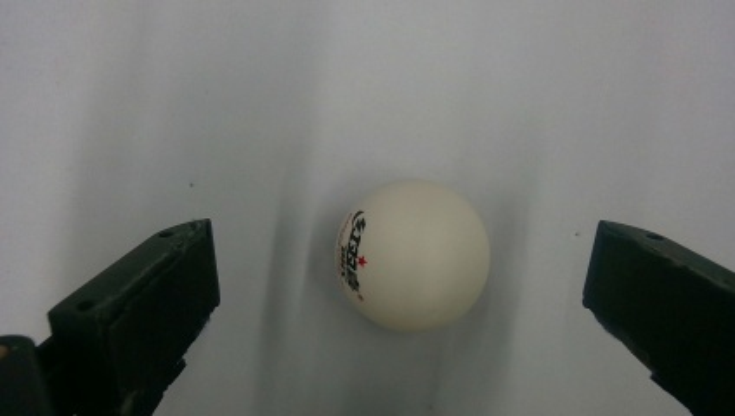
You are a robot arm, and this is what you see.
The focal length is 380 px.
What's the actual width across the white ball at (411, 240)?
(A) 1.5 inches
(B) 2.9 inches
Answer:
(A)
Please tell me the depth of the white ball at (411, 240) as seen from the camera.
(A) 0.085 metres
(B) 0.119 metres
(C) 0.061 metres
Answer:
(A)
